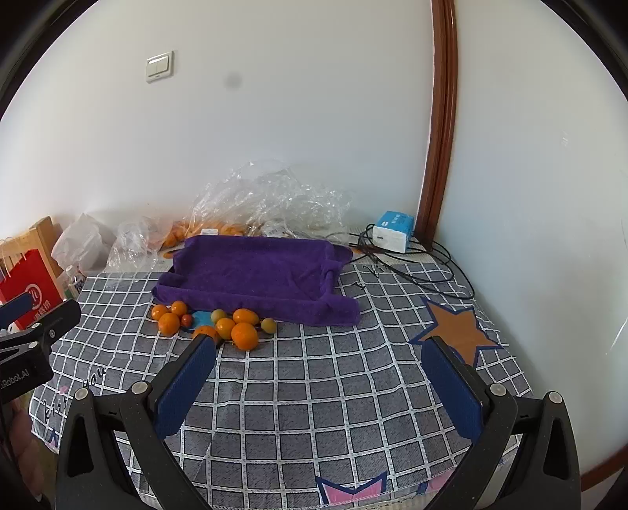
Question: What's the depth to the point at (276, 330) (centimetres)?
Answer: I'd say 37.8 centimetres.

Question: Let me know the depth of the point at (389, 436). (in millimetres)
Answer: Looks like 232 millimetres.

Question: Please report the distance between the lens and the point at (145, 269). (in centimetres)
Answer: Around 46.1 centimetres.

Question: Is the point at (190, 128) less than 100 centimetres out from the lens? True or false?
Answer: true

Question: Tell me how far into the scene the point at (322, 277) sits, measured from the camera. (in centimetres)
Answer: Around 46.0 centimetres.

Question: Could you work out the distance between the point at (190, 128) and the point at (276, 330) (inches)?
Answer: They're about 22.7 inches apart.

